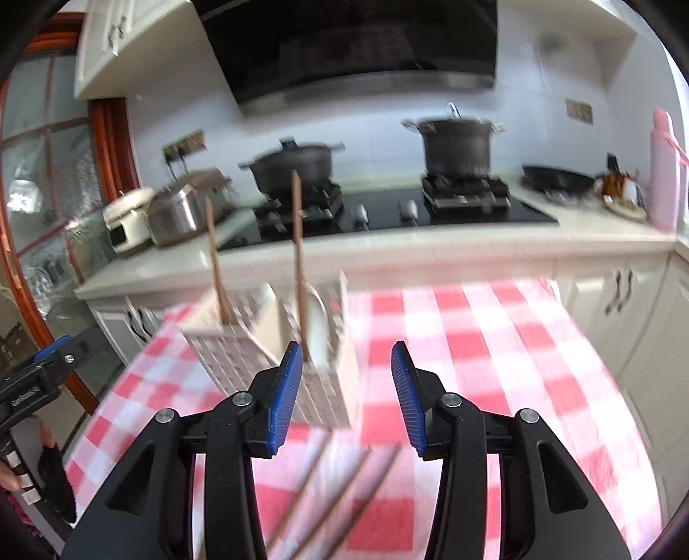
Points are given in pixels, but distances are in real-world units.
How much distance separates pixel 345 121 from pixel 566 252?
2.702 ft

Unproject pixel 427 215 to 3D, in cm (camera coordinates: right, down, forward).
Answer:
(17.8, -15.1, 54.8)

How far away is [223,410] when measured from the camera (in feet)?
0.228

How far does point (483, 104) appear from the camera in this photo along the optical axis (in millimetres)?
729

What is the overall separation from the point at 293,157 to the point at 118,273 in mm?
701

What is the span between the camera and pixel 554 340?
296 mm

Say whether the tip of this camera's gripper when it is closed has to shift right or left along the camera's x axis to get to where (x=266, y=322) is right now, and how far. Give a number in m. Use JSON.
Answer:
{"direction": "left", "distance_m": 0.075}

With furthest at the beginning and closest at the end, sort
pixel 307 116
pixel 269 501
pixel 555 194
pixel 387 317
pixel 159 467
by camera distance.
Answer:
1. pixel 307 116
2. pixel 555 194
3. pixel 387 317
4. pixel 269 501
5. pixel 159 467

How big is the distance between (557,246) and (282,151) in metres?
0.669

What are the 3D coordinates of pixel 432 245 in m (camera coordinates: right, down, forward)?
(0.142, -0.065, 0.423)

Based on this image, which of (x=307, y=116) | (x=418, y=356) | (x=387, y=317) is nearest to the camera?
(x=418, y=356)

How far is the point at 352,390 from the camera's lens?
0.262 meters

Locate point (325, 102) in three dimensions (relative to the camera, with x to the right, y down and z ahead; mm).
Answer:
(-77, -665, 806)

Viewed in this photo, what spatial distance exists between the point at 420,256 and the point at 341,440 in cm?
31.1

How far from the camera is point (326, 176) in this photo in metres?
0.670

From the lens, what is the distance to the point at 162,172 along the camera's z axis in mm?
976

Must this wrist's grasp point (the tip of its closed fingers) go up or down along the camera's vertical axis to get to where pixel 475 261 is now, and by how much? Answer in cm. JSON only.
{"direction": "up", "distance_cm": 7.9}

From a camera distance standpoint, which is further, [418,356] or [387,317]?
[387,317]

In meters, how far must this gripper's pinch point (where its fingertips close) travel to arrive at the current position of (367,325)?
0.290

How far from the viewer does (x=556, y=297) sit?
0.385 meters

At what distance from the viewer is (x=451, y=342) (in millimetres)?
348

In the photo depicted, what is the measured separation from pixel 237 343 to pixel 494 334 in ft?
1.108

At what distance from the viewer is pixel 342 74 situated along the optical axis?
0.655 m

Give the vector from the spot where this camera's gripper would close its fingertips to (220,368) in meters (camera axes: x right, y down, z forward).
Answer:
(-0.124, 0.045, 0.100)

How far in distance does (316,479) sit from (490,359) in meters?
0.256

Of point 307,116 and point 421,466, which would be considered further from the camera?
point 307,116
